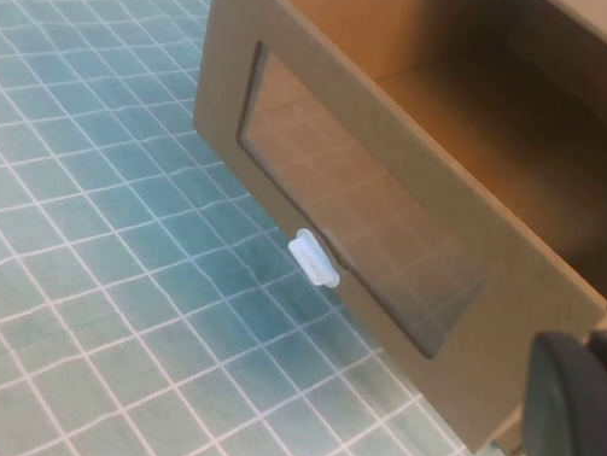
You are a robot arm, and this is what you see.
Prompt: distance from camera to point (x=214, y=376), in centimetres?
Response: About 50 centimetres.

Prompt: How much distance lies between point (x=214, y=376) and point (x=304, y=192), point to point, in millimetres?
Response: Roughly 148 millimetres.

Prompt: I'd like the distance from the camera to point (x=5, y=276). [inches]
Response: I'd estimate 20 inches.

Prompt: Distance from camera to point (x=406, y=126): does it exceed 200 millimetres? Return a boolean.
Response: True

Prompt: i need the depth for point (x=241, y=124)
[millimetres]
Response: Around 482 millimetres.

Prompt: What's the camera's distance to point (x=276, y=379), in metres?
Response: 0.52 metres.

